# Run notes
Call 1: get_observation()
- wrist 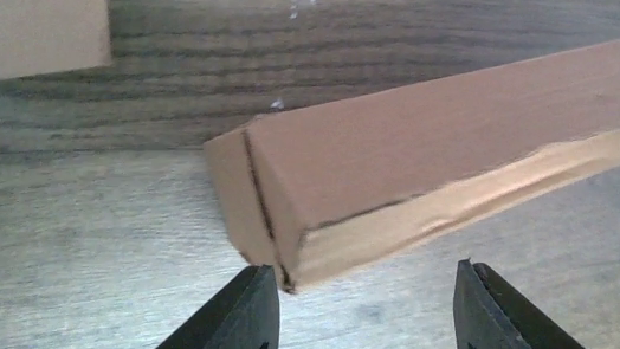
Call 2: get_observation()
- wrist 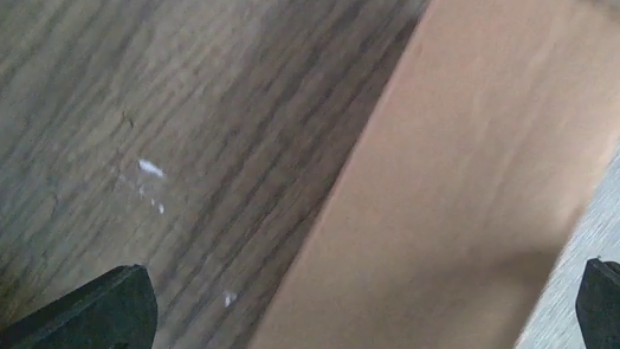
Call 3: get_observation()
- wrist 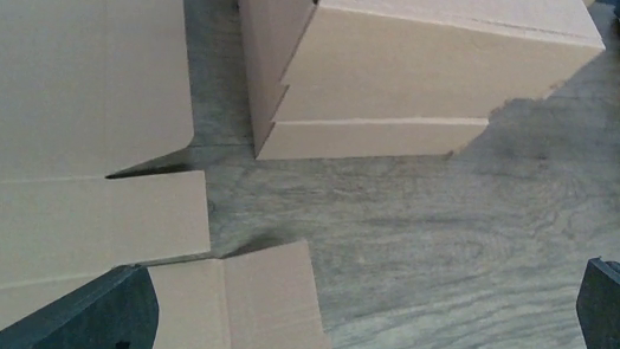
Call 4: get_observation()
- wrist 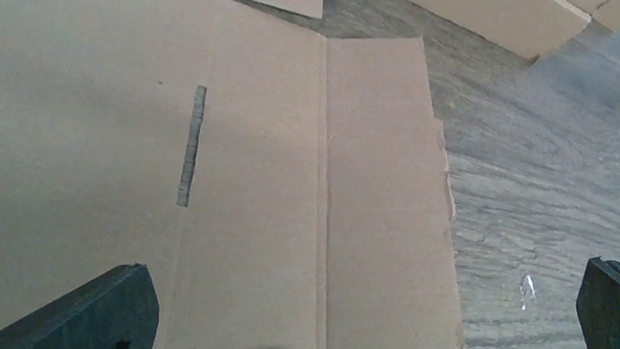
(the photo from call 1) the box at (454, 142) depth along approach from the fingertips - 45 mm
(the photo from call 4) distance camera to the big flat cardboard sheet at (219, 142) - 210 mm
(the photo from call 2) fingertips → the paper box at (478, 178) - 34 mm
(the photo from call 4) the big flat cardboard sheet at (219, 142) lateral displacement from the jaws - left: 66 mm
